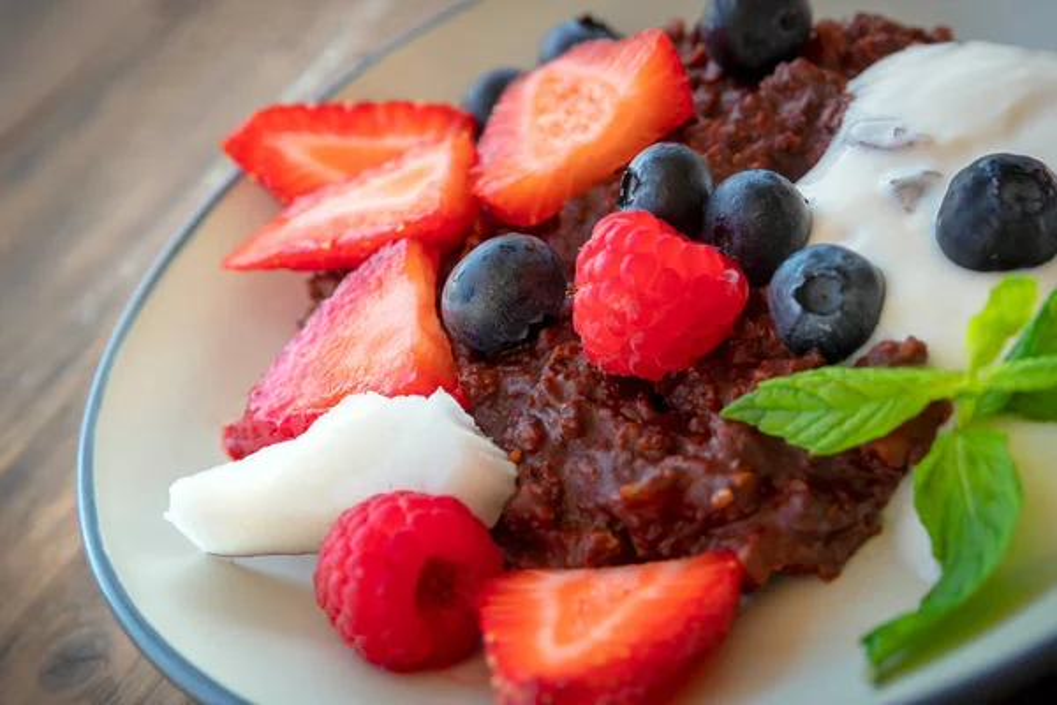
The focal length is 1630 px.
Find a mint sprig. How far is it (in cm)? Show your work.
Position in the image: (957, 540)
Opposite edges: (892, 674), (996, 430)
Size in pixels = √((996 - 892)² + (674 - 430)²) = 265 px
Actual size ≈ 2.7 cm
Distance = focal length × actual size / size in pixels = 1630 × 2.7 / 265 = 16.6 cm
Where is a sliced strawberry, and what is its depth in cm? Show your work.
Position in the image: (370, 214)
Opposite edges: (224, 265), (467, 178)
Size in pixels = √((467 - 224)² + (265 - 178)²) = 258 px
Actual size ≈ 3.7 cm
Distance = focal length × actual size / size in pixels = 1630 × 3.7 / 258 = 23.4 cm
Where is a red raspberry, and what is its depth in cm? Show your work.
Position in the image: (406, 578)
Opposite edges: (393, 670), (418, 492)
Size in pixels = √((418 - 393)² + (670 - 492)²) = 180 px
Actual size ≈ 2.0 cm
Distance = focal length × actual size / size in pixels = 1630 × 2.0 / 180 = 18.1 cm
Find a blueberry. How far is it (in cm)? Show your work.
Position in the image: (502, 293)
Opposite edges: (450, 332), (555, 254)
Size in pixels = √((555 - 450)² + (332 - 254)²) = 131 px
Actual size ≈ 1.6 cm
Distance = focal length × actual size / size in pixels = 1630 × 1.6 / 131 = 19.9 cm
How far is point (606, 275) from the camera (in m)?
0.187
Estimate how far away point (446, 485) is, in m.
0.191
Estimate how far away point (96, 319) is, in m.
0.289
